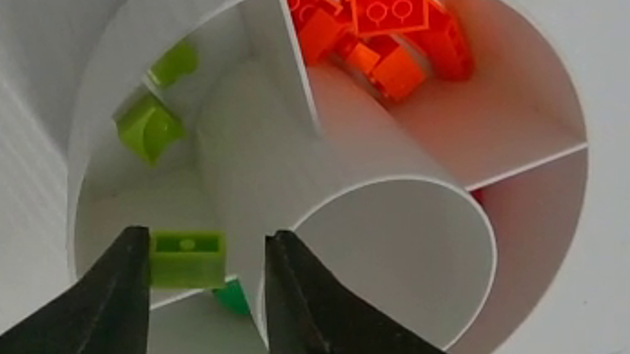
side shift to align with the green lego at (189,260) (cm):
left 0.3
